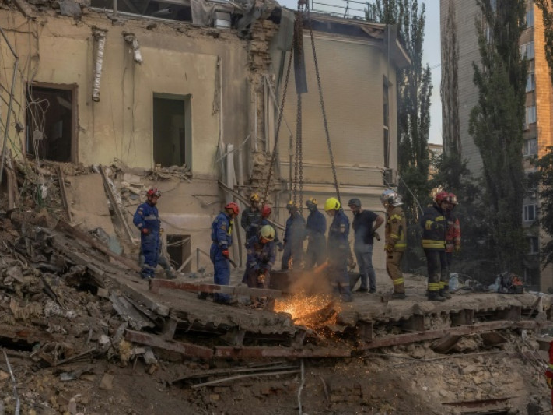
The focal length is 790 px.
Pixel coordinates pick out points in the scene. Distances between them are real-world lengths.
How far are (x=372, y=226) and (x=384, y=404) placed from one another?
3.71 metres

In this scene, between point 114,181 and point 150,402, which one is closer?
point 150,402

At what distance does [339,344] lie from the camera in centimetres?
1116

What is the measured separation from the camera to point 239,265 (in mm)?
18385

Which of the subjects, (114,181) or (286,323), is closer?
(286,323)

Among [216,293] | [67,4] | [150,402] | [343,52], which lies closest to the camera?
[150,402]

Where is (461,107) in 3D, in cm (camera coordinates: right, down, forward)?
(911, -494, 3907)

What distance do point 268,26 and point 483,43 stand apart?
40.5 ft

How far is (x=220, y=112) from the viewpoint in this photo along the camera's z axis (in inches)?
761

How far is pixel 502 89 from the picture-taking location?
2793cm

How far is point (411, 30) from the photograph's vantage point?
103 feet

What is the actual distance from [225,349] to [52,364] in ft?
7.01

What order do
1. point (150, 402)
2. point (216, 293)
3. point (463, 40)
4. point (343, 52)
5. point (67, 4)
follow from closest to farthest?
point (150, 402) → point (216, 293) → point (67, 4) → point (343, 52) → point (463, 40)

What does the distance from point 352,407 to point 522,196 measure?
19.0 meters

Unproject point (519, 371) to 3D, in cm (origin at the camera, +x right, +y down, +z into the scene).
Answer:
(400, 271, 1309)

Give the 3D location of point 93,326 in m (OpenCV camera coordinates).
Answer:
(-2.22, 1.44, 9.59)

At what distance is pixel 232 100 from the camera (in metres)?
19.5

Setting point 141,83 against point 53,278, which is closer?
point 53,278

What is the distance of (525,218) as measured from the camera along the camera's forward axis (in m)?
38.1

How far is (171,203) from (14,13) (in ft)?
17.8

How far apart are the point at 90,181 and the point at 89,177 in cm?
11

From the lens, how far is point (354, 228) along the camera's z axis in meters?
13.8

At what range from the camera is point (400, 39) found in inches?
1027
